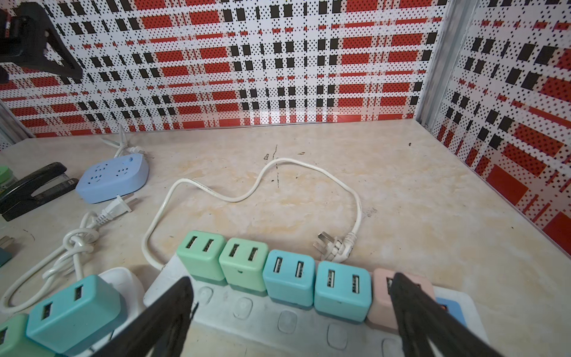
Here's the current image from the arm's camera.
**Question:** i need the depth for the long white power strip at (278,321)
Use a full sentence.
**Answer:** The estimated depth of the long white power strip at (278,321) from the camera is 171 mm.

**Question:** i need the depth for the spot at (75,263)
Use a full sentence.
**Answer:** The estimated depth of the spot at (75,263) from the camera is 242 mm.

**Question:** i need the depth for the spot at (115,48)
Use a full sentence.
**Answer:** The estimated depth of the spot at (115,48) from the camera is 504 mm.

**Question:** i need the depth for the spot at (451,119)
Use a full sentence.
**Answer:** The estimated depth of the spot at (451,119) from the camera is 487 mm.

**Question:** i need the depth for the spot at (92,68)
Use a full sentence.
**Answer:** The estimated depth of the spot at (92,68) from the camera is 531 mm.

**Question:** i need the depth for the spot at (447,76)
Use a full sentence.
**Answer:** The estimated depth of the spot at (447,76) from the camera is 482 mm.

